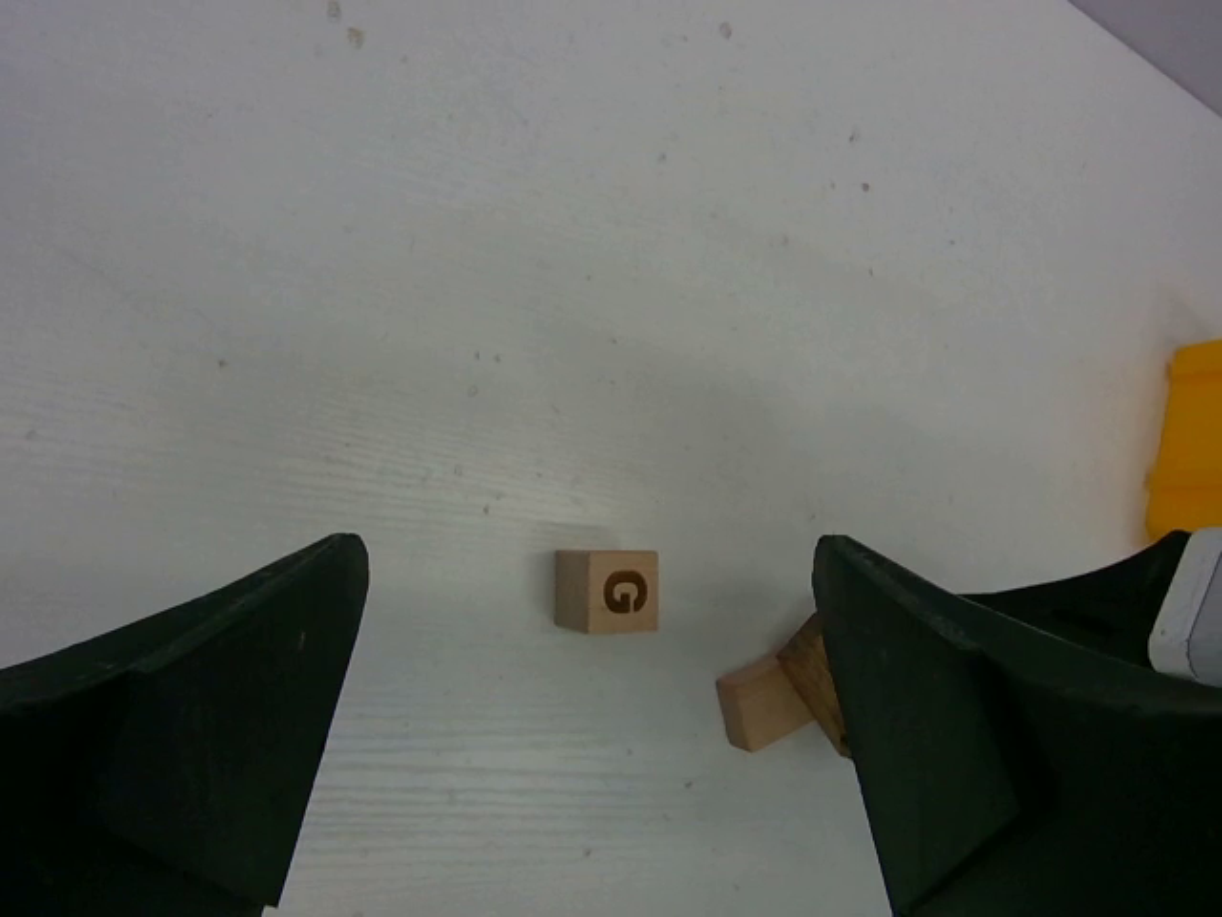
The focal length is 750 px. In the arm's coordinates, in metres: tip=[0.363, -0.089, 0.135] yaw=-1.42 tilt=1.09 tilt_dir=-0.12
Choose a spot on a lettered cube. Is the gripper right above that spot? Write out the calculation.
Lettered cube: pixel (608, 589)
Spot straight below the gripper: (423, 595)
Offset right in the picture: about 0.061 m
Offset up in the picture: about 0.003 m
Picture right, in the arm's axes = (cos(yaw), sin(yaw)) = (cos(-1.42), sin(-1.42)) = (0.150, -0.989)
Picture up, in the arm's axes = (-sin(yaw), cos(yaw)) = (0.989, 0.150)
Move = offset right * picture right + offset up * picture up = 0.061 * (0.150, -0.989) + 0.003 * (0.989, 0.150) = (0.012, -0.060) m
Goal = tip + move = (0.363, -0.089) + (0.012, -0.060) = (0.375, -0.149) m
Length of the move = sqrt(0.012^2 + (-0.060)^2) = 0.061 m
Lined up (within 0.02 m)? 0.061 >= 0.02, so no
